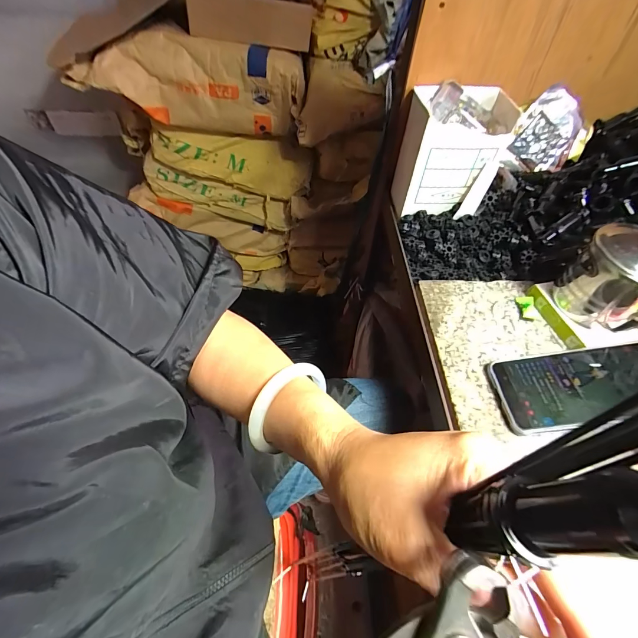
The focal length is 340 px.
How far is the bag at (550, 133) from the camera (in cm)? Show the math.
Edge pixels: (574, 96), (521, 169)
True size ≈ 12.6 cm
Size in the image = sqrt((574 - 521)^2 + (169 - 96)^2) = 90 px
Distance = focal length * true size / size in the image = 340 * 12.6 / 90 = 47.6 cm
